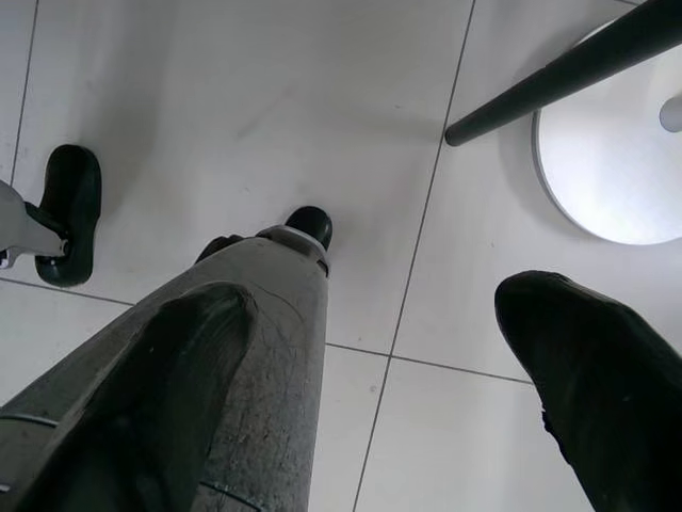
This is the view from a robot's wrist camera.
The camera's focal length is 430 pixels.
The distance from the surface at (66, 237) to the surface at (541, 193) is 63.9 centimeters.
The z-distance from the camera to the surface at (411, 449) is 64.3 centimeters.
The z-distance from the camera to the surface at (66, 237) is 56.3 centimeters.
The surface at (676, 95) lies at a distance from the surface at (411, 449) of about 59.5 centimeters.
The z-distance from the camera to the surface at (255, 192) is 58.4 centimeters.
The range from the camera to the surface at (676, 95) is 54.2 centimeters.
The surface at (537, 58) is at a depth of 56.8 centimeters.
